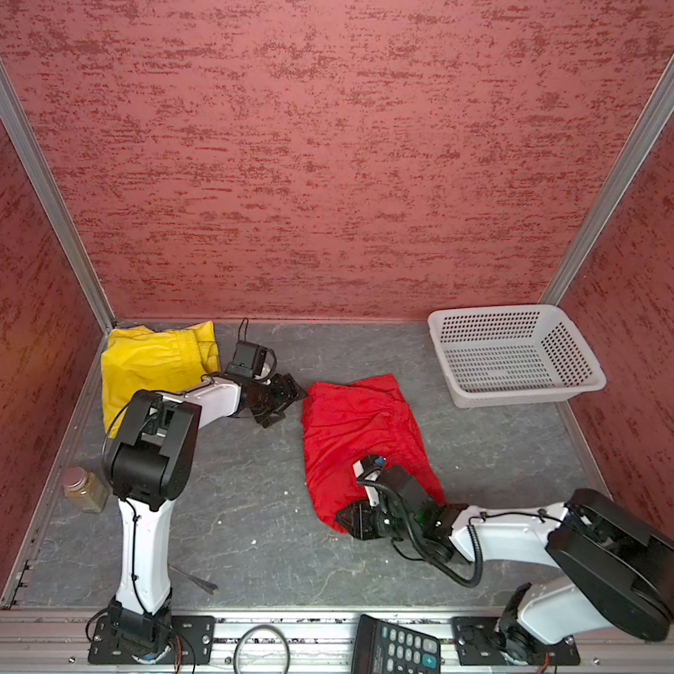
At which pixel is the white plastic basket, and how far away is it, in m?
(489, 357), 1.159 m
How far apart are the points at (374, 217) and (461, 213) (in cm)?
19.5
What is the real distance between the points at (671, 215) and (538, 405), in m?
0.47
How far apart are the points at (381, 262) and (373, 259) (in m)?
0.03
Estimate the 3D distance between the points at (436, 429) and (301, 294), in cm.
48.9
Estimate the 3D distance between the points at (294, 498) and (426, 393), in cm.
41.9
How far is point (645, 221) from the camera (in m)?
0.90
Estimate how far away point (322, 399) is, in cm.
101.3
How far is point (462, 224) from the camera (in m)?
1.04
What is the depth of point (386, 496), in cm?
70.6
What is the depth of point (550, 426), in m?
1.05
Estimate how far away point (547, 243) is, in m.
1.09
